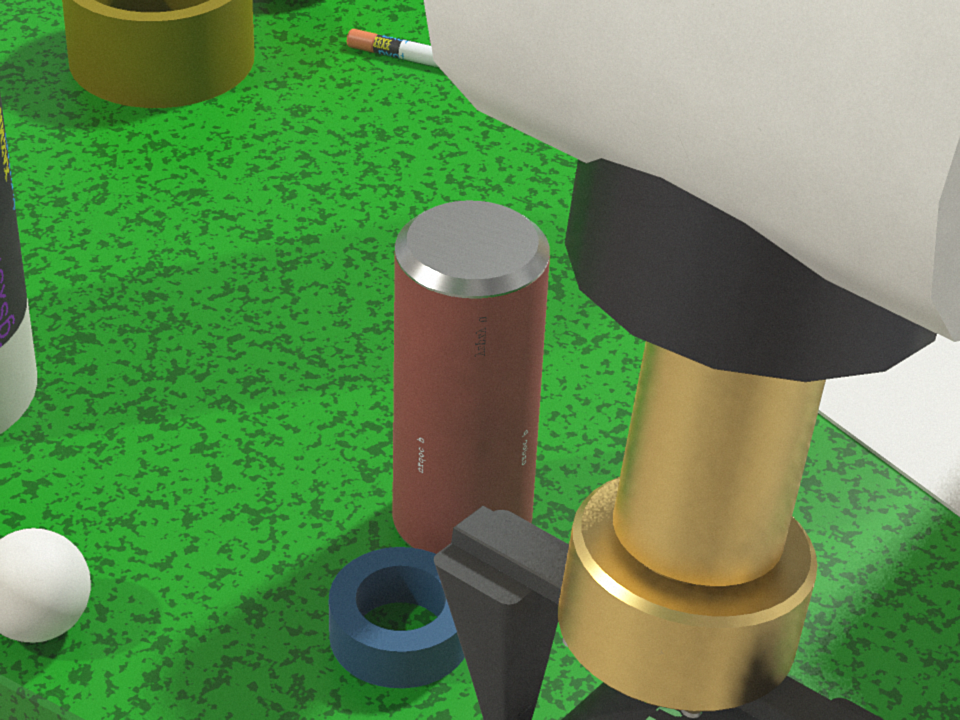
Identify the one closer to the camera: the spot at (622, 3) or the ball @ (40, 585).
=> the spot at (622, 3)
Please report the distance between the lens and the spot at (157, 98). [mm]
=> around 1020 mm
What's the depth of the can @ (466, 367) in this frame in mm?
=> around 727 mm
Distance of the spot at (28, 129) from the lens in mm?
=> around 1006 mm
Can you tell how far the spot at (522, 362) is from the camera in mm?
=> around 736 mm
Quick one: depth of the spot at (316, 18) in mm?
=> around 1092 mm
